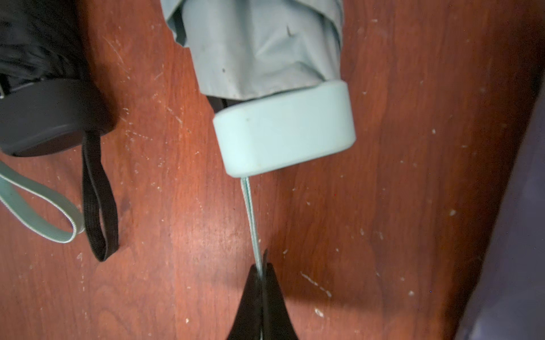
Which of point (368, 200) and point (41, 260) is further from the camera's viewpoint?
point (41, 260)

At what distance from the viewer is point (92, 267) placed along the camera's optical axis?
0.128 metres

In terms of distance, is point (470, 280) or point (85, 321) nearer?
point (470, 280)

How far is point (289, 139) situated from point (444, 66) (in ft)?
0.272

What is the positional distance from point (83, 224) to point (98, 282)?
0.038m

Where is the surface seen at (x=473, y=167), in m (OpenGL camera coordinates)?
(0.094, 0.000, -0.085)

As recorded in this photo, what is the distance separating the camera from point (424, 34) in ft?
0.276

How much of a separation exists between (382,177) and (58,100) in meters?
0.158

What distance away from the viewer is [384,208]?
94mm

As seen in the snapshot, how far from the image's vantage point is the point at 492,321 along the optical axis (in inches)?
2.93

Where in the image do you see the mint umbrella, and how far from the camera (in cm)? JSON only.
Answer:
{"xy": [282, 129], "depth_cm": 6.0}

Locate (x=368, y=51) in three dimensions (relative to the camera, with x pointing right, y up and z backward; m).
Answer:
(0.048, 0.050, -0.088)

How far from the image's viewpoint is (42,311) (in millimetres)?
140

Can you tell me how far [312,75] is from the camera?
5.8 cm

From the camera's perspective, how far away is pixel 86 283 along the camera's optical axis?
0.428 feet

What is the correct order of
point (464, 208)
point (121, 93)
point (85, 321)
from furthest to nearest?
point (85, 321), point (121, 93), point (464, 208)

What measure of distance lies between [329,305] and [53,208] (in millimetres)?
184

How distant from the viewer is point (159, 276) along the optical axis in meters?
0.119
